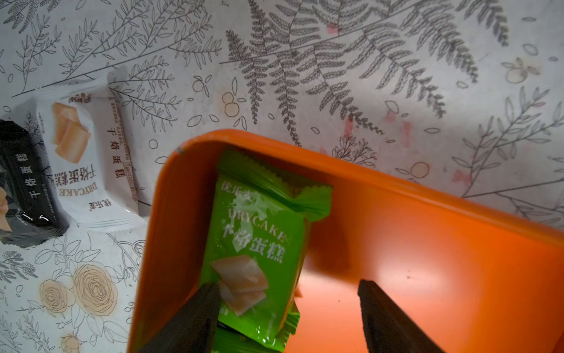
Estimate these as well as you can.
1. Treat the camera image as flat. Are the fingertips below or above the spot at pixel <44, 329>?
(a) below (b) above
b
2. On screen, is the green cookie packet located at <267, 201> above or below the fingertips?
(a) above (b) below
a
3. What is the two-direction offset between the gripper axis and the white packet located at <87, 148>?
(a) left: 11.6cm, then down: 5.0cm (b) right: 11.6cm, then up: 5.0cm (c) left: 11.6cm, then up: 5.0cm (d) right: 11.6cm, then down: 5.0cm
c
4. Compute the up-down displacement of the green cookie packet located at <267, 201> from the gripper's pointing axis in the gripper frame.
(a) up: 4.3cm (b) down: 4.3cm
a
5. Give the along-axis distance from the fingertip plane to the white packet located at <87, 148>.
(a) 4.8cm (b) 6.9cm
a
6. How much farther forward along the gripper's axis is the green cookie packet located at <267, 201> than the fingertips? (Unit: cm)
0.6cm
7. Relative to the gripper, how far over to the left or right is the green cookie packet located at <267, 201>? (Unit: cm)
Left: 0.7cm
